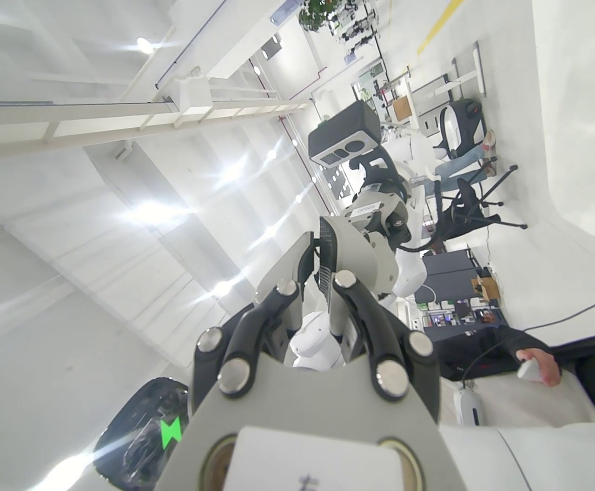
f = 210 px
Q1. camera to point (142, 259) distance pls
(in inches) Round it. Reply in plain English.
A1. Seen from the camera, point (142, 259) lies at a depth of 163 in.

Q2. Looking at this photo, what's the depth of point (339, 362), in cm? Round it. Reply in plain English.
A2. Relative to the camera, point (339, 362) sits at a depth of 52 cm.

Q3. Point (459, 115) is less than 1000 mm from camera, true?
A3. nope

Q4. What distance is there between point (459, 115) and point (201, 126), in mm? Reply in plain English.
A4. The 3D distance between point (459, 115) and point (201, 126) comes to 5620 mm.

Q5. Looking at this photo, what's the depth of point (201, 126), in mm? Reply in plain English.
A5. The distance between the lens and point (201, 126) is 5318 mm.

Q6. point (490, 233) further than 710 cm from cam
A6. nope

